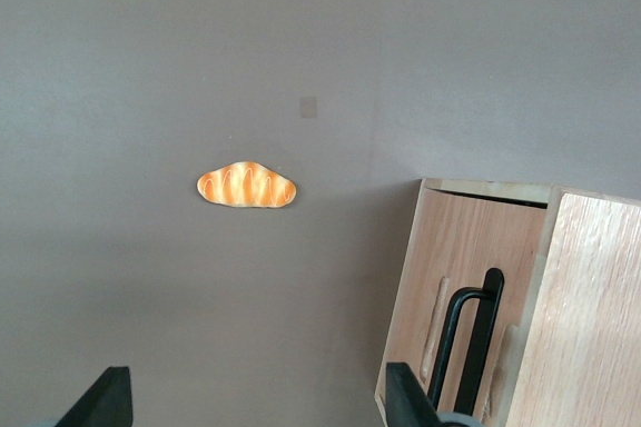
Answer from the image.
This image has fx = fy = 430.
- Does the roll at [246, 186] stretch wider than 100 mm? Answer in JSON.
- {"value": false}
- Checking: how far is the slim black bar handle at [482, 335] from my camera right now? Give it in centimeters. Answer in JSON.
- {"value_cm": 37.3}
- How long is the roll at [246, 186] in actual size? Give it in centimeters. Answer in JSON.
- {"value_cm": 13.5}
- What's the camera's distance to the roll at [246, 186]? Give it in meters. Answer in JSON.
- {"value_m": 0.585}
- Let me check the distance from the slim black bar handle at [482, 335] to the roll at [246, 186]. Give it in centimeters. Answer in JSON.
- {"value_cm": 34.1}
